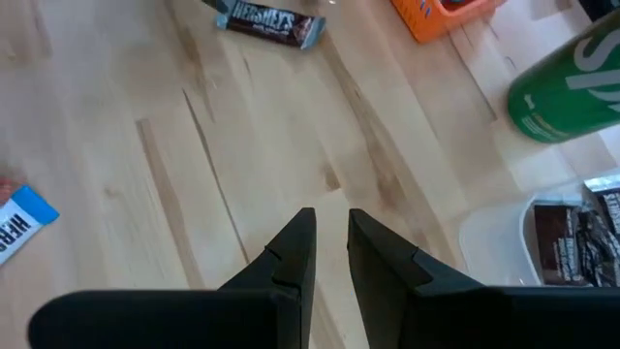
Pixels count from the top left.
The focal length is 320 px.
[request] Find the green soda can seen at (565, 93) in the image. Is the orange basket seen at (431, 17) to the right or left of it?
[reply] left
[request] Which way, up or down in the image, would the orange basket seen at (431, 17) have to slide to end up at the green soda can seen at (565, 93)?
[reply] down
[request] Can you tell me whether moving the gripper 40 cm forward would leave its fingertips short of the orange basket seen at (431, 17)?
[reply] no
